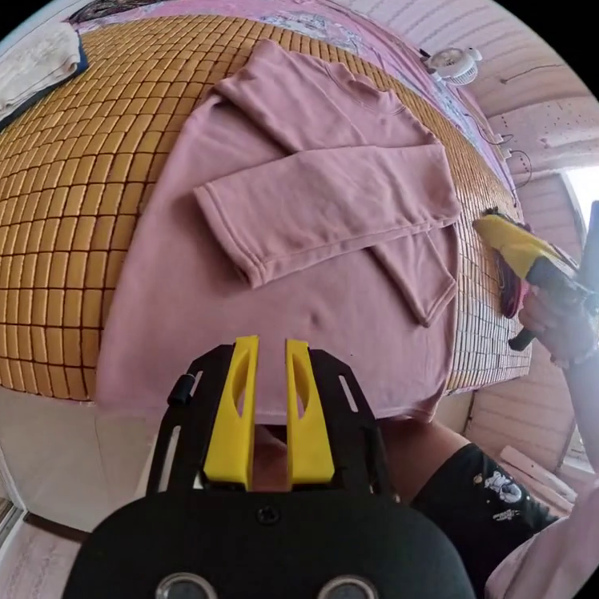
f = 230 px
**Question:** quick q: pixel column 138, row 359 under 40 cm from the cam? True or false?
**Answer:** true

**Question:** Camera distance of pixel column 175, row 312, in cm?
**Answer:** 25.1 cm

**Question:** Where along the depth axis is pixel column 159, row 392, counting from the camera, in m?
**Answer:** 0.231 m

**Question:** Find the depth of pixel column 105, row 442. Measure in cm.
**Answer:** 64.7 cm

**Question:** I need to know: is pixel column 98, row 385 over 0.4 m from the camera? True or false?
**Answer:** false

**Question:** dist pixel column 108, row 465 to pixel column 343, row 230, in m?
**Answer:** 1.357 m

